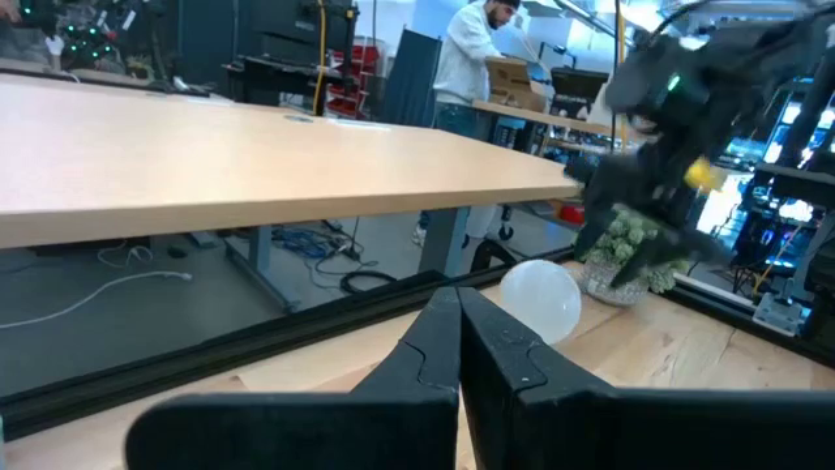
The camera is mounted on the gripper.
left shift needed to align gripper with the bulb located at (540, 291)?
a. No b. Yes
a.
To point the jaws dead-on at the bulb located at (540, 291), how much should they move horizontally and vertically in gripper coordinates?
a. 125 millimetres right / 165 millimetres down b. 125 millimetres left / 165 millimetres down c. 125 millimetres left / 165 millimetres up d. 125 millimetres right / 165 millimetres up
a.
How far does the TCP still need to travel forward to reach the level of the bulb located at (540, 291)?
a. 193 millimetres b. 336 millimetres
b.
